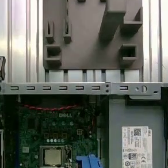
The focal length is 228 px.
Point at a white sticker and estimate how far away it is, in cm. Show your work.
Position in the image: (137, 153)
Opposite edges: (122, 154), (152, 153)
Apparent span = √((152 − 122)² + (154 − 153)²) = 30 px
Real span ≈ 4.2 cm
Depth = focal length × real span / apparent span = 228 × 4.2 / 30 = 31.9 cm
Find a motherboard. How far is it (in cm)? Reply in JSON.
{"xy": [45, 147], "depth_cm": 45.7}
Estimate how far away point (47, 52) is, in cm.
44.0
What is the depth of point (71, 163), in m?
0.459
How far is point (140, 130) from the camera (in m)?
0.320
